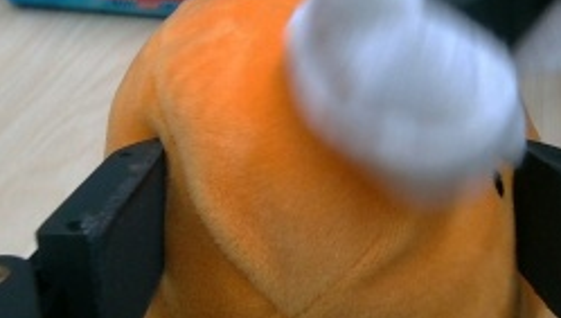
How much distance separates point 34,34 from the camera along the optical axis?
0.28 m

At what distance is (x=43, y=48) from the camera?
0.906 feet

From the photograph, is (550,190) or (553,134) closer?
(550,190)

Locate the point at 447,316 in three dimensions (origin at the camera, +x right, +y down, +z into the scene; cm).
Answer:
(2.5, 2.4, 7.5)

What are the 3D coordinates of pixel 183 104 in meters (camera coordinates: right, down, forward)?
(-0.016, -0.009, 0.080)

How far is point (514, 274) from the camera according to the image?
86mm

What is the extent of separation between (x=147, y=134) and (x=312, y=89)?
3.5 cm

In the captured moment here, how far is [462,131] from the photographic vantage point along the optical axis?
6.0 cm

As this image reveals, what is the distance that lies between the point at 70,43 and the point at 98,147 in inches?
3.43

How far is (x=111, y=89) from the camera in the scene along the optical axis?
0.25m

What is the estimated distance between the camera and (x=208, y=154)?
0.253 ft

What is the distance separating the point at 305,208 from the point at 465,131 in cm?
2.6

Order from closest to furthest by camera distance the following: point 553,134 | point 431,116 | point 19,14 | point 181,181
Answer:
point 431,116 → point 181,181 → point 553,134 → point 19,14

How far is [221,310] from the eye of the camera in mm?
79

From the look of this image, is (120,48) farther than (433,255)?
Yes

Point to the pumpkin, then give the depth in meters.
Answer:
[314,260], 0.072 meters

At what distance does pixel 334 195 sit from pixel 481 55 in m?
0.03

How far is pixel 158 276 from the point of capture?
0.08 metres

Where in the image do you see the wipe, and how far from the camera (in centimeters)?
(404, 91), 6.1 centimeters
